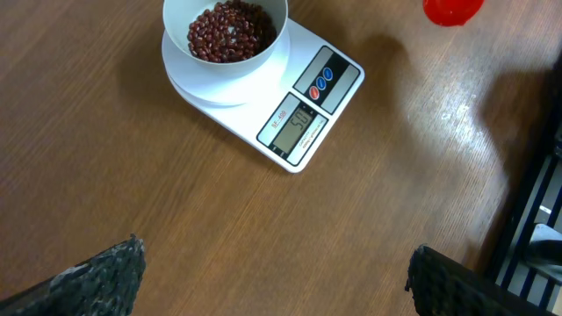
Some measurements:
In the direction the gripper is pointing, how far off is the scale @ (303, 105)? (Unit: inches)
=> 9.7
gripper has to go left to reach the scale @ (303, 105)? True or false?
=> False
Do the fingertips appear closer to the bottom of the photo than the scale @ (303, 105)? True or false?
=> True
